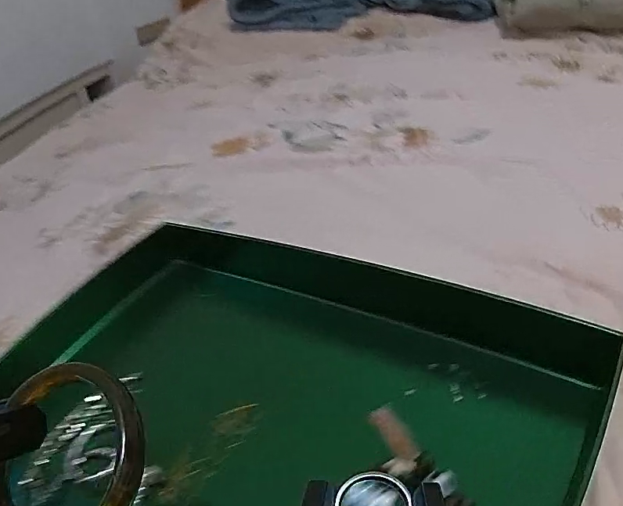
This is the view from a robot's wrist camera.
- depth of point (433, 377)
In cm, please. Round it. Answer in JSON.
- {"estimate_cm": 21}
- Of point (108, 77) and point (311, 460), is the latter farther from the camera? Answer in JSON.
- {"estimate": false}
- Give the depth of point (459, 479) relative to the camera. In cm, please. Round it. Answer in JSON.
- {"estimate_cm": 16}
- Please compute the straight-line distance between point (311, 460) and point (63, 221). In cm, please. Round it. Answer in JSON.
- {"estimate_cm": 47}
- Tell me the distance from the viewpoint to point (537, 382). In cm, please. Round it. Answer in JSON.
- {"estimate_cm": 19}
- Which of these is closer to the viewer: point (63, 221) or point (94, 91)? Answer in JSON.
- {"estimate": "point (63, 221)"}
